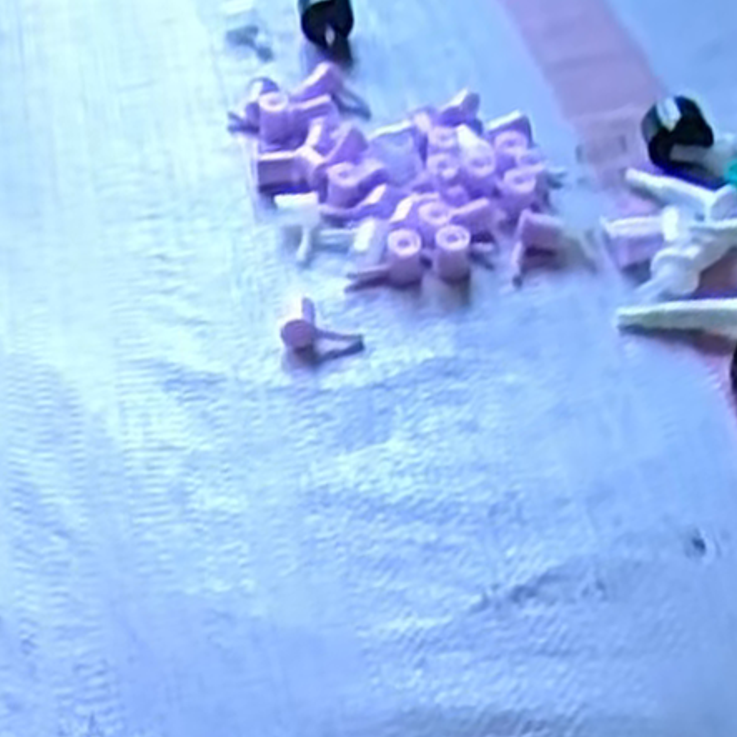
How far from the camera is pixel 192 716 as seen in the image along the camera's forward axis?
45.5 centimetres

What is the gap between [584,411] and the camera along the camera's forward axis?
55.6cm

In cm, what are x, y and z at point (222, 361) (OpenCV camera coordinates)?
(-6.5, -0.3, 57.7)

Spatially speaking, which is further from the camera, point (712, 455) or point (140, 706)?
point (712, 455)

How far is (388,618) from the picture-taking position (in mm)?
486

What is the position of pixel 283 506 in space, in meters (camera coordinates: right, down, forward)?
(-0.034, 0.056, 0.521)

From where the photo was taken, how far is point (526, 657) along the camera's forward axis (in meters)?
0.47

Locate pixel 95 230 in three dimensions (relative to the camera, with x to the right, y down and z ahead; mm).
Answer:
(-135, -68, 634)

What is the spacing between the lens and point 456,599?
49.0 centimetres

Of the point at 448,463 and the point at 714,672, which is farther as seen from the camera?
the point at 448,463

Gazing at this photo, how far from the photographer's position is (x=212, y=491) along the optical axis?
52.6 cm

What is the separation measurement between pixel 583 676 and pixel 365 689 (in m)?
0.08

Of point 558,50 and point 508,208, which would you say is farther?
point 558,50

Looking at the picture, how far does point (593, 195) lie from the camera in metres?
0.65

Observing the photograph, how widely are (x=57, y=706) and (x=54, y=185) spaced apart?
296mm

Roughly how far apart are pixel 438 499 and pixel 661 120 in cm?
25.3

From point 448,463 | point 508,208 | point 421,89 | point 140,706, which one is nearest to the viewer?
point 140,706

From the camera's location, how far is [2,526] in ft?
1.68

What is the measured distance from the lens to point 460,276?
24.15 inches

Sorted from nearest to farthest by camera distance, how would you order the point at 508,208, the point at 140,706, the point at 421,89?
1. the point at 140,706
2. the point at 508,208
3. the point at 421,89

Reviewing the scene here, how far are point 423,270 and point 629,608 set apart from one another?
19.5cm

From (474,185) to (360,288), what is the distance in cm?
8.1

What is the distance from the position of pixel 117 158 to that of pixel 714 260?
0.30m
